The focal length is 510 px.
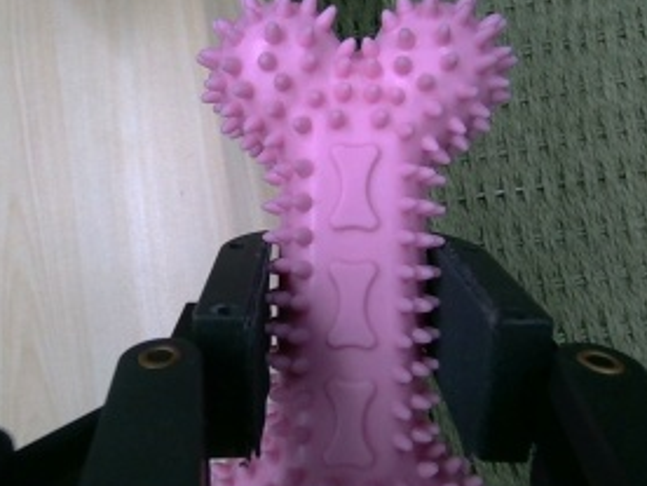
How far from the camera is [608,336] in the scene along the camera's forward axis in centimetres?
25.9

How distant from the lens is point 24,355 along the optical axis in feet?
0.91

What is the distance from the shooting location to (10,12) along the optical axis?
30.3 centimetres

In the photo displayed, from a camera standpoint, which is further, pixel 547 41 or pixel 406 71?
pixel 547 41

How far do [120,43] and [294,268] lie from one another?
27.8 cm

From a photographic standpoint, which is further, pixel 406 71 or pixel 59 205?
pixel 59 205

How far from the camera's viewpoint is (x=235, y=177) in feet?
0.93

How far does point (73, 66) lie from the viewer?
0.30 metres

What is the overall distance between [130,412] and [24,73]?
316 millimetres

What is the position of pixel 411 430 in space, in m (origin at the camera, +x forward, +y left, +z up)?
(0.076, -0.013, -0.027)

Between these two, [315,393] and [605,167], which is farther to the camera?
[605,167]

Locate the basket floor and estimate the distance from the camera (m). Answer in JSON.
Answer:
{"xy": [645, 165], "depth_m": 0.268}

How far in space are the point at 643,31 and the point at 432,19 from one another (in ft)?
0.85

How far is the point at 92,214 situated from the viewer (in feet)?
0.93

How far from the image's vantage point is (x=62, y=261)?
0.28 meters

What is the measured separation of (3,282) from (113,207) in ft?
0.25

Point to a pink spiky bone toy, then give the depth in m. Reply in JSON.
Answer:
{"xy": [352, 224], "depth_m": 0.077}

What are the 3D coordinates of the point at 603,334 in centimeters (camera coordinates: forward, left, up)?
(26.0, -13.8, -4.5)

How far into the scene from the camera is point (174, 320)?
0.902 feet
